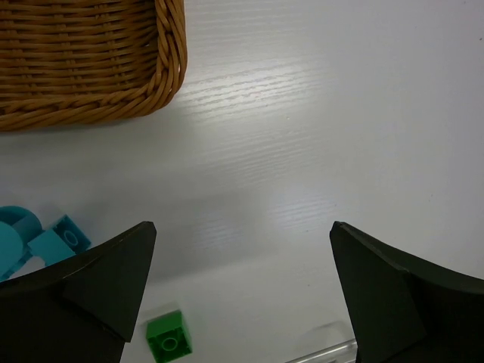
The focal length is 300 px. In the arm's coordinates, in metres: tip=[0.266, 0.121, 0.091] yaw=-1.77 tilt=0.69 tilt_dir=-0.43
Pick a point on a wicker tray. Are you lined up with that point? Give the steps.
Wicker tray: at (83, 60)
Going straight down, the gripper lands at: (218, 186)
Offset right in the picture ≈ -0.095 m
Offset up in the picture ≈ 0.096 m
Picture right, in the arm's axes = (cos(yaw), sin(yaw)) = (cos(-1.77), sin(-1.77)) = (-0.198, -0.980)
Picture up, in the arm's axes = (-sin(yaw), cos(yaw)) = (0.980, -0.198)
Move = offset right * picture right + offset up * picture up = -0.095 * (-0.198, -0.980) + 0.096 * (0.980, -0.198) = (0.113, 0.074) m
New position = tip + move = (0.266, 0.121) + (0.113, 0.074) = (0.379, 0.195) m
Distance to move = sqrt(0.113^2 + 0.074^2) = 0.135 m
Lined up (within 0.02 m)? 0.135 >= 0.02, so no
